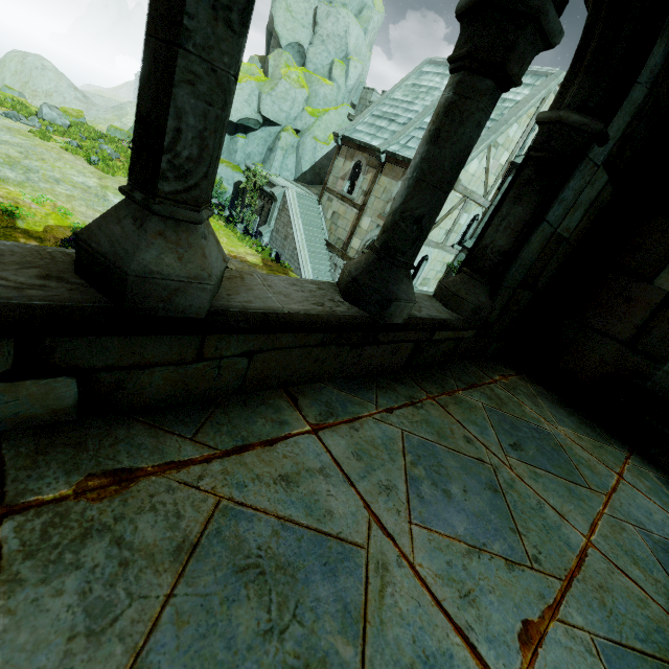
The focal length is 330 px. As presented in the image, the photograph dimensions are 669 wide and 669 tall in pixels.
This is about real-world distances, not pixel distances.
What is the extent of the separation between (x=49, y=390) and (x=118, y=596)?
527 mm

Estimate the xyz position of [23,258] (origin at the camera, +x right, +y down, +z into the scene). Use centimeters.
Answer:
(-81, -20, 87)

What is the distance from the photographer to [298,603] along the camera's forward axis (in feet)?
2.58

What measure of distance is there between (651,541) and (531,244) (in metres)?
1.62

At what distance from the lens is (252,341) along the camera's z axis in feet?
3.89

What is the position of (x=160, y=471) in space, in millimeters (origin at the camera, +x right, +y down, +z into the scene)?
(-481, 380, 925)

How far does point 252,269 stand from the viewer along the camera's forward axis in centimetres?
1719

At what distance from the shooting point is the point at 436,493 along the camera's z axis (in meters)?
1.26

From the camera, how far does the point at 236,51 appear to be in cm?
76

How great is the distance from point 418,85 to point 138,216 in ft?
78.7

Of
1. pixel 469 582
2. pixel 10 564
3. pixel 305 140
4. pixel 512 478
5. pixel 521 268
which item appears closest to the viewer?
pixel 10 564

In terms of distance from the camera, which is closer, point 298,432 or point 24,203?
point 298,432

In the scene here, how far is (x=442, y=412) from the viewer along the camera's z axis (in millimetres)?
1801

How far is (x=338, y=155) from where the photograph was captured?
20.4m

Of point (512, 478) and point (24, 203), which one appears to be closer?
point (512, 478)

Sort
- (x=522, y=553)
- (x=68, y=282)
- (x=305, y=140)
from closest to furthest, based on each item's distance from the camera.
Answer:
(x=68, y=282), (x=522, y=553), (x=305, y=140)

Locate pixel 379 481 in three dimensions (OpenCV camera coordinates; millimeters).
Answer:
(164, 530, 1208)

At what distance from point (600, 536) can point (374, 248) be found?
1.58 meters

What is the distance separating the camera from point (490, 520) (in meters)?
1.26

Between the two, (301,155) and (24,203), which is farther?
(301,155)

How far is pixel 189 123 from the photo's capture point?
0.77m

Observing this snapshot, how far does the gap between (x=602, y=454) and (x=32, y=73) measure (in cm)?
8363

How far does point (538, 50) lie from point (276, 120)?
90.5 ft
